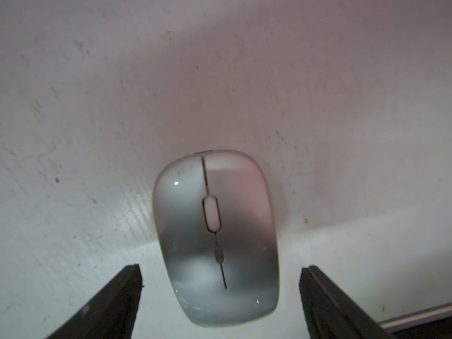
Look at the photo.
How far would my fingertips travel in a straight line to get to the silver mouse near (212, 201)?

Approximately 3.7 centimeters

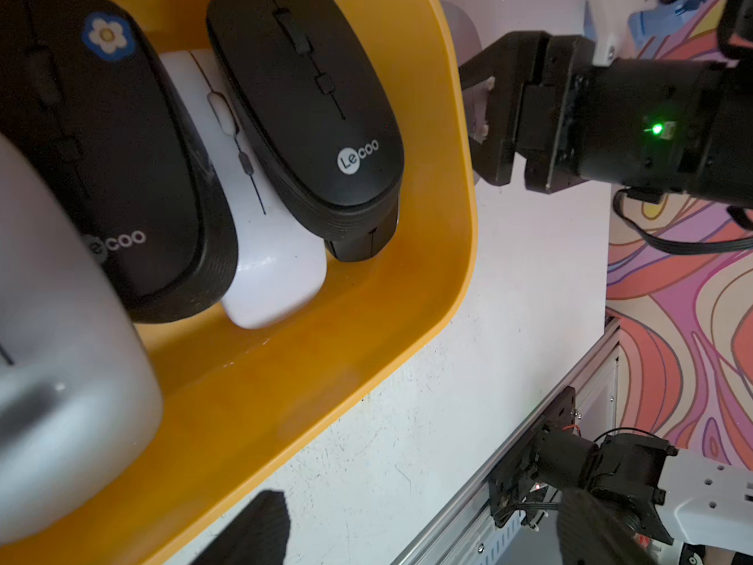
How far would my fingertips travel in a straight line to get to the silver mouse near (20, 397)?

Approximately 10.2 centimeters

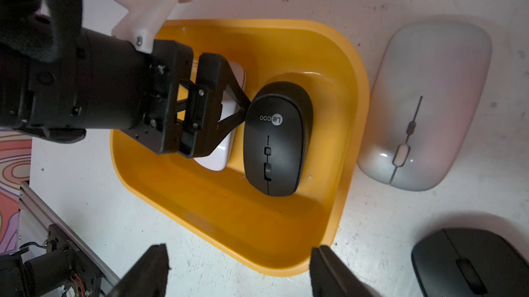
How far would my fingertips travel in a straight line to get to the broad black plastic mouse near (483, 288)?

Approximately 15.3 centimeters

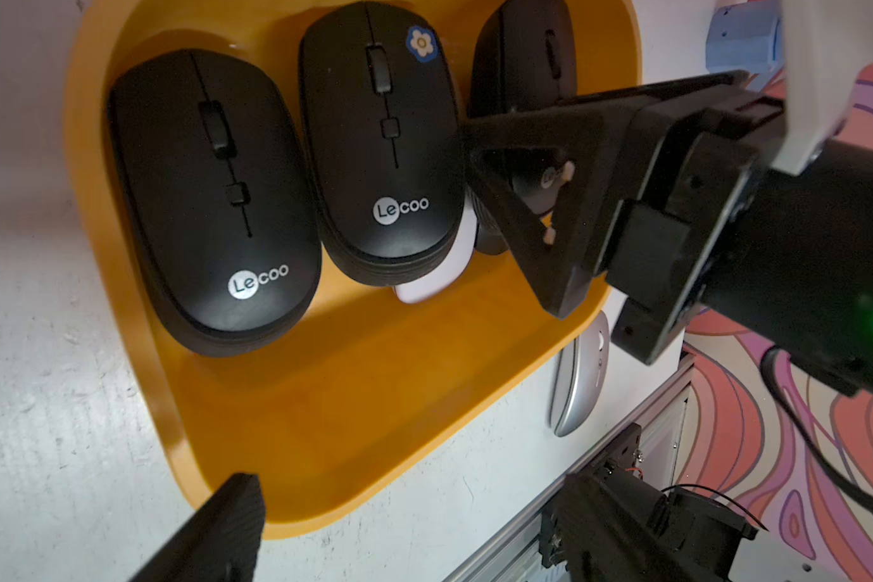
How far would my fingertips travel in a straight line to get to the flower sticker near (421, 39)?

Approximately 13.8 centimeters

